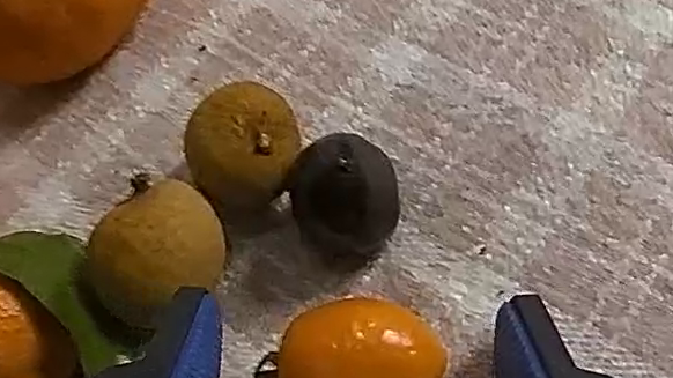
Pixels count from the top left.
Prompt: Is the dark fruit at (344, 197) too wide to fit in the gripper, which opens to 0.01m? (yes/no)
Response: yes

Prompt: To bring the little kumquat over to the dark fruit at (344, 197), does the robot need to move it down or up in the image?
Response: up

